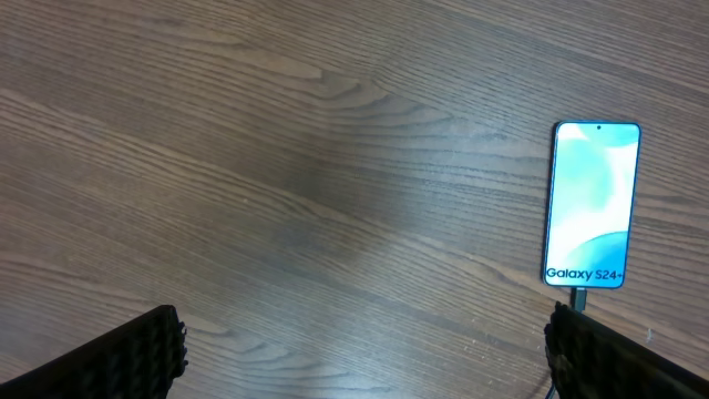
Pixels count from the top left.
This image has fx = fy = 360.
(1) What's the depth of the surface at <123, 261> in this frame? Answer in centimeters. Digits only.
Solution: 38.0
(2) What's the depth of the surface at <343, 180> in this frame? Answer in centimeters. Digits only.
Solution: 35.5
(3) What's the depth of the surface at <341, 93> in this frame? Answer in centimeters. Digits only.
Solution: 34.6
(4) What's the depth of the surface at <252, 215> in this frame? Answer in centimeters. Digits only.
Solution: 36.5
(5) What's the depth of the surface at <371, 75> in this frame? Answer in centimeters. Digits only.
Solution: 34.3
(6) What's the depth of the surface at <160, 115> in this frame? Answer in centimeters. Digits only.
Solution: 35.9
